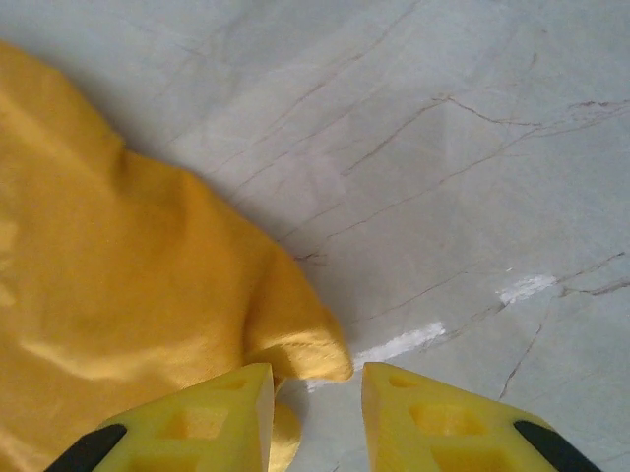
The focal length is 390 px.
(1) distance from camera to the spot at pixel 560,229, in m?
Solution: Its depth is about 0.116 metres.
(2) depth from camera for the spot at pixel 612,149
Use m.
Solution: Roughly 0.108 metres from the viewpoint.
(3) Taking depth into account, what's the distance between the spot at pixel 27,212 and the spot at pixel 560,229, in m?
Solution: I get 0.180 metres.
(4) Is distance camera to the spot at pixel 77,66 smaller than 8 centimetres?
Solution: nope
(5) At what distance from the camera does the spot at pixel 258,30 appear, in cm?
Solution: Around 11.8 centimetres.
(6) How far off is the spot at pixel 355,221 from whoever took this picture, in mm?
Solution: About 127 millimetres.
